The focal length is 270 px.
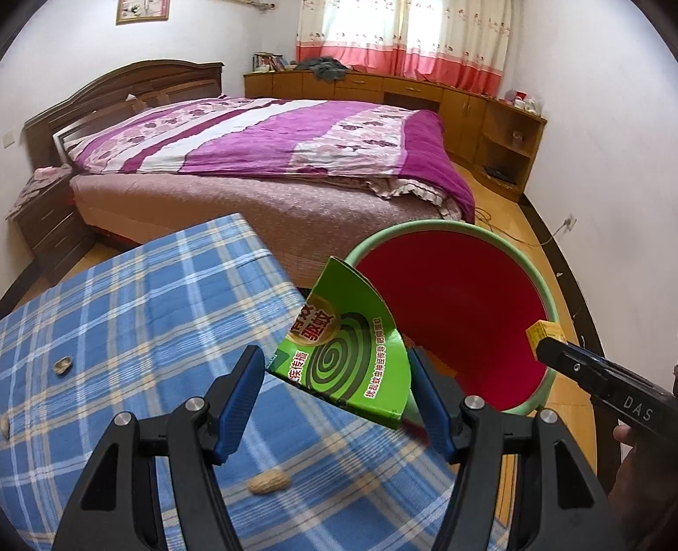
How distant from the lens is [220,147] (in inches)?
30.49

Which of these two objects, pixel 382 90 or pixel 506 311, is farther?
pixel 382 90

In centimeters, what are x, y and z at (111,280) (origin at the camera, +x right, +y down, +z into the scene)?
(-29.0, 0.5, 25.2)

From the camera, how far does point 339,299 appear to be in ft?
0.40

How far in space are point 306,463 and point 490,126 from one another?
2.68 meters

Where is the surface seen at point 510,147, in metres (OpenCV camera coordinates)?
(1.444, -1.089, 1.752)

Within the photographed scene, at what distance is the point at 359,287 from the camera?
0.389ft

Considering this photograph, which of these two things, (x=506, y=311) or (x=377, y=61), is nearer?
(x=506, y=311)

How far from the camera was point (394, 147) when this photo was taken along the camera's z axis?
83.4 centimetres

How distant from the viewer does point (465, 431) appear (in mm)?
65

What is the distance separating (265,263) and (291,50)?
3.59 metres

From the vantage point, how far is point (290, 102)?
5.781 feet

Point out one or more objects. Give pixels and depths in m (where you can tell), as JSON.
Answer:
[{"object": "blue plaid tablecloth", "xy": [144, 307], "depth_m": 0.231}, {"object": "bin", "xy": [429, 225], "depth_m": 0.311}, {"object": "green mosquito-coil box", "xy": [346, 355], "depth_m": 0.115}, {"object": "shell", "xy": [63, 366]}, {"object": "nightstand", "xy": [43, 223]}, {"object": "peanut", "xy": [269, 482], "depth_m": 0.128}]

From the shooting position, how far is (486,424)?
62 millimetres

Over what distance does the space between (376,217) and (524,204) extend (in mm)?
1917

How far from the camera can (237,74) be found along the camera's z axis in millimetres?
2378

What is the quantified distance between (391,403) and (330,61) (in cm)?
332.5

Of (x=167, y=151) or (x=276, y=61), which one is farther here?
(x=276, y=61)
